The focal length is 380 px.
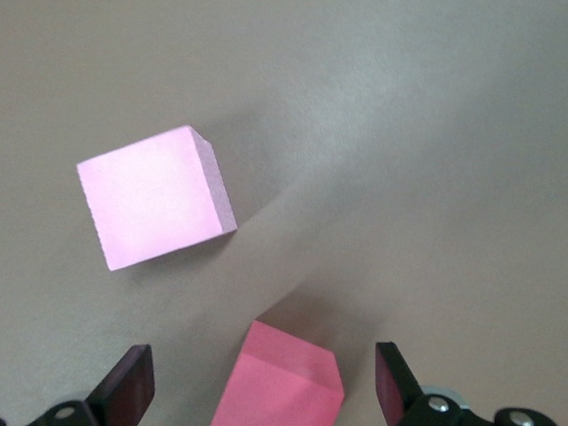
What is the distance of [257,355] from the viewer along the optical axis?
0.20m

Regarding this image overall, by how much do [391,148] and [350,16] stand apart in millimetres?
93

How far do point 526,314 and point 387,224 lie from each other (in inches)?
4.44

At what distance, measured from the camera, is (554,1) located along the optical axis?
0.25 m

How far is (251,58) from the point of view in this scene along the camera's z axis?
254 mm

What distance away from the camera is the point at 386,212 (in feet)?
0.83

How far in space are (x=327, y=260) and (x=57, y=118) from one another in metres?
0.21

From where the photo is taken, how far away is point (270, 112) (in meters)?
0.25

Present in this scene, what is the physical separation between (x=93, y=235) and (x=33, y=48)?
134 millimetres

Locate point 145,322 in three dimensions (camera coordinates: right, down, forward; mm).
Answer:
(-94, 74, 257)

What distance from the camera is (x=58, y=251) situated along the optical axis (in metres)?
0.26

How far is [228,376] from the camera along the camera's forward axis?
0.26 meters

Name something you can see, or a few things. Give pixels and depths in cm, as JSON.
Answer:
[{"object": "red block", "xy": [278, 391], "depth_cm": 19.8}]

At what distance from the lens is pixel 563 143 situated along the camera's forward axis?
25.0 cm

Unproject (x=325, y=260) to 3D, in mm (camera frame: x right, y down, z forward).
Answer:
(28, 32, 254)
